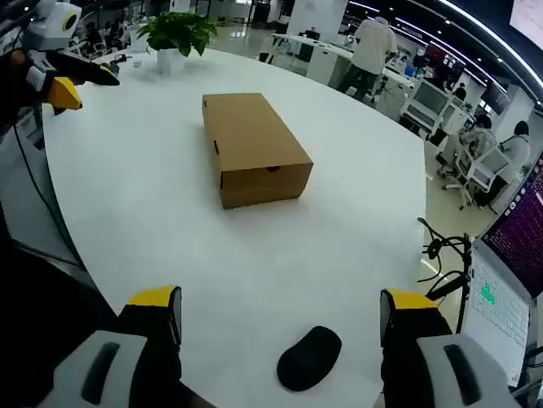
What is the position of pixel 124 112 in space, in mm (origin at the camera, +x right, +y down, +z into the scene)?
(-472, -286, 526)

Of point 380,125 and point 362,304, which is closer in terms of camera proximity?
point 362,304

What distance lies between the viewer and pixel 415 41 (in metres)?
4.026

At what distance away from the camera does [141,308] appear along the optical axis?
77 mm

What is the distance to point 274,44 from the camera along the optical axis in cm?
425.5

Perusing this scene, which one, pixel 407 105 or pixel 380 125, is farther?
pixel 407 105

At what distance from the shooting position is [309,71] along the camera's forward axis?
290.2 cm

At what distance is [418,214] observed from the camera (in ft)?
1.543

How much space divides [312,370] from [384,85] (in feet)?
10.603

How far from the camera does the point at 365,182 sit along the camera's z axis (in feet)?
1.651

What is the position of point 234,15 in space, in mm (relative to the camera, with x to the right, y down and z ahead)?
(-1172, -5711, 4643)

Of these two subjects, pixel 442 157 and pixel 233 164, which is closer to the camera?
pixel 233 164

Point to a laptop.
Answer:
(527, 251)

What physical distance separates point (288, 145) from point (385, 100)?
2.927m

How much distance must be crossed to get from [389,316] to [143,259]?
32.3 cm

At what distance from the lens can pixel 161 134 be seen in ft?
1.567

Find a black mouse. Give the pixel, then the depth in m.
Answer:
(308, 358), 0.219 m

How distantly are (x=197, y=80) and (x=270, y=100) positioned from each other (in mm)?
342

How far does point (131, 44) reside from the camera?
41.49 inches
